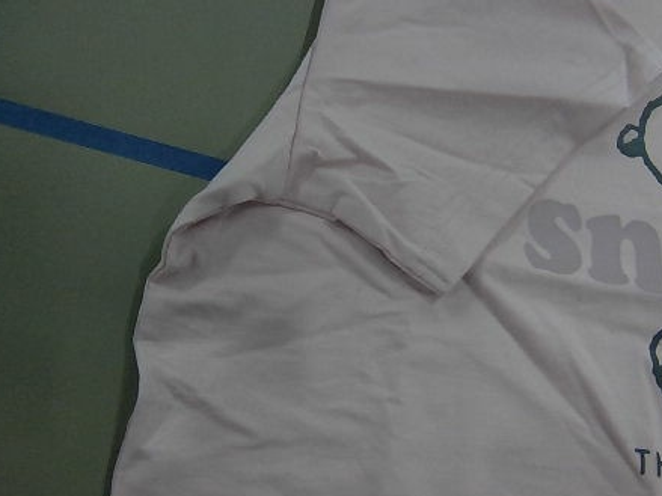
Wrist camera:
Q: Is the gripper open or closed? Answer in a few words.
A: Can't tell, no gripper visible.
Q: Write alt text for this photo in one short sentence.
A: A pale pink printed T-shirt with its sleeve folded over lies on a dull green surface.
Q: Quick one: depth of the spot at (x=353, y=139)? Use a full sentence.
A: The distance between the lens and the spot at (x=353, y=139) is 29.3cm.
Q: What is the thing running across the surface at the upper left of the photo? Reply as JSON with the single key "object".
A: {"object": "blue strip"}
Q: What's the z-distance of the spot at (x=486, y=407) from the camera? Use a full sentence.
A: The depth of the spot at (x=486, y=407) is 27.6cm.
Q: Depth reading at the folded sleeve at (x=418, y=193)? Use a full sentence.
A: By my estimate, the folded sleeve at (x=418, y=193) is 29.1cm from the camera.
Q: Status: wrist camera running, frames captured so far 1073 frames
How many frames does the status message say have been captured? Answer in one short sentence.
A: The status message says 1073 frames have been captured.
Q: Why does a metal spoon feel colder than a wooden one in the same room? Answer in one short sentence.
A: Metal conducts heat away from your hand faster than wood does.
